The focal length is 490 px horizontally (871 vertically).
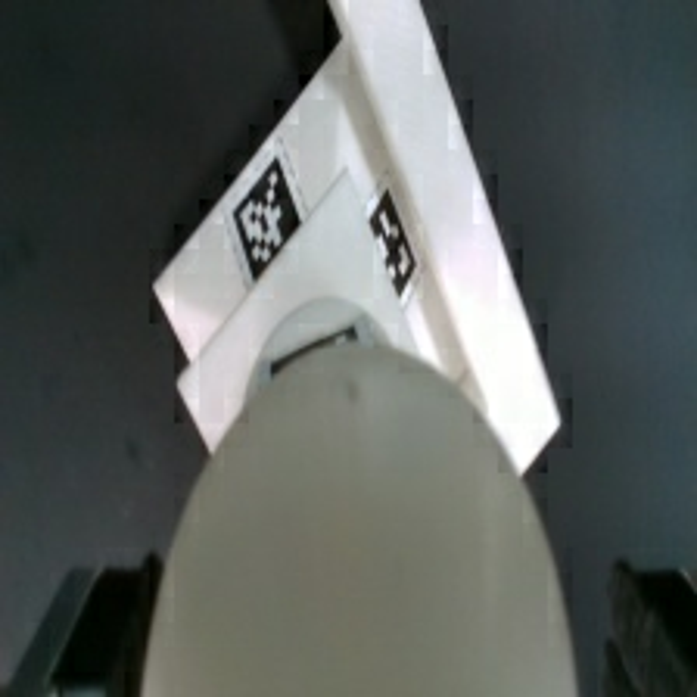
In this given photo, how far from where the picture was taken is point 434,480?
0.226 ft

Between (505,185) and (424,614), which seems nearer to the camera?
(424,614)

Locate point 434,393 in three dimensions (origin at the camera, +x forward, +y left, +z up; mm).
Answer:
(73, -12, -4)

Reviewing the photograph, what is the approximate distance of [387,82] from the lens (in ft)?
0.51

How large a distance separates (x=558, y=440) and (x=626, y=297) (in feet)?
0.14

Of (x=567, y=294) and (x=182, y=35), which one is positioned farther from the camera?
(x=567, y=294)

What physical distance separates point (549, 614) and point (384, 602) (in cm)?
2.3

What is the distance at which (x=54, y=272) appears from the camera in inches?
7.25

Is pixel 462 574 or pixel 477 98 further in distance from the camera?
pixel 477 98

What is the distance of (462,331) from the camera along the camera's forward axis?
17.4cm

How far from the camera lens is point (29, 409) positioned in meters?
0.19

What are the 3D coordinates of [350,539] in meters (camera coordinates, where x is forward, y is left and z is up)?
(0.067, 0.000, -0.015)

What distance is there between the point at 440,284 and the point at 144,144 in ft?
0.36

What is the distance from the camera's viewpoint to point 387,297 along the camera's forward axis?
5.26 inches

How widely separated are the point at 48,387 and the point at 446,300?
153 mm

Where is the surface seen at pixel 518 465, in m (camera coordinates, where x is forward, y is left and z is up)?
(0.185, -0.062, -0.026)

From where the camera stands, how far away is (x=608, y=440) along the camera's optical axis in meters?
0.22

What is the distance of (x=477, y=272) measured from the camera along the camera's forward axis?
170 mm

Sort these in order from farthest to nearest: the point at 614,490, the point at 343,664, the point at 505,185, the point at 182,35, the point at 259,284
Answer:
1. the point at 614,490
2. the point at 505,185
3. the point at 182,35
4. the point at 259,284
5. the point at 343,664

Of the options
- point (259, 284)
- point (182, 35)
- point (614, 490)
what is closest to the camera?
point (259, 284)

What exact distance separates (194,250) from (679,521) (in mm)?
225

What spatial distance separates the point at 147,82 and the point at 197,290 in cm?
4.6

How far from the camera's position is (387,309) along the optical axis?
0.13 meters
